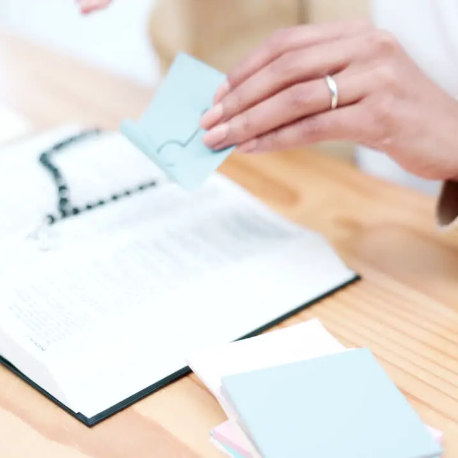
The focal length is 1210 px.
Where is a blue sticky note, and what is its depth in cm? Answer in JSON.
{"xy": [328, 411], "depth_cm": 49.8}
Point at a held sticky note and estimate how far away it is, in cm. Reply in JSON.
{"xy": [180, 123], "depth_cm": 61.3}
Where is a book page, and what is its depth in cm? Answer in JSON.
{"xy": [147, 286], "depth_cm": 58.4}
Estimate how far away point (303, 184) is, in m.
0.735
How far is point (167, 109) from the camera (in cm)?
61.8
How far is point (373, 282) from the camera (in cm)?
62.9
